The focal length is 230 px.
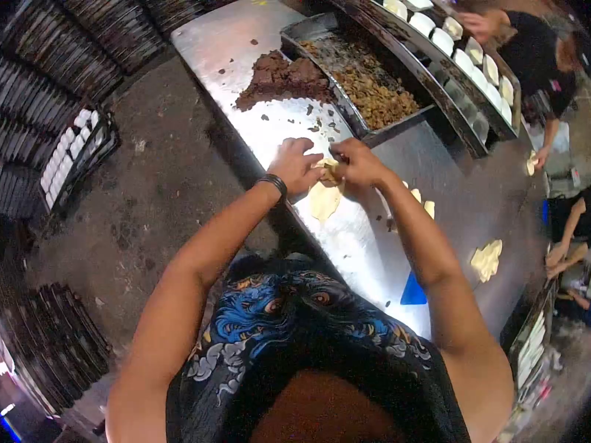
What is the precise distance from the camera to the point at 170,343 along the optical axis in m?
0.182

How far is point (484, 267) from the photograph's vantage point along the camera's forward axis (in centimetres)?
51.3

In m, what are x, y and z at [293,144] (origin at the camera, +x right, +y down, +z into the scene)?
(-0.003, -0.154, 0.439)

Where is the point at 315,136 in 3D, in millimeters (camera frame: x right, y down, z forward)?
(46, -190, 485)

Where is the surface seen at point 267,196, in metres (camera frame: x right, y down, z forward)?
(-0.045, -0.040, 0.364)

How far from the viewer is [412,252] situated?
0.339m

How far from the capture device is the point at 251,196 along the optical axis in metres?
0.343

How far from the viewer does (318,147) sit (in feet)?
1.579

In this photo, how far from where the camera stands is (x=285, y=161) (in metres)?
0.418

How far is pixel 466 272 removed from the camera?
0.524m

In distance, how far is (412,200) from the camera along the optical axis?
351 mm

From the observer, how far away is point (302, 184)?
1.410ft

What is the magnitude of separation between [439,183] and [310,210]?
0.372 metres
